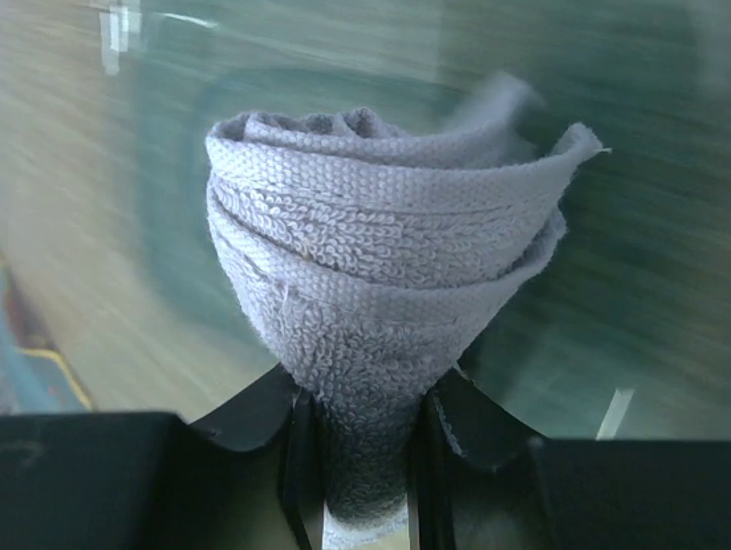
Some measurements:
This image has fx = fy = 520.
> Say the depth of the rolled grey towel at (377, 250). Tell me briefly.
Maybe 8.3 centimeters.
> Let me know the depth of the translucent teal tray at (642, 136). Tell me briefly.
Approximately 12.9 centimeters.
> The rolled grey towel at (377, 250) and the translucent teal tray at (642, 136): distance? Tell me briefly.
~8.9 centimeters
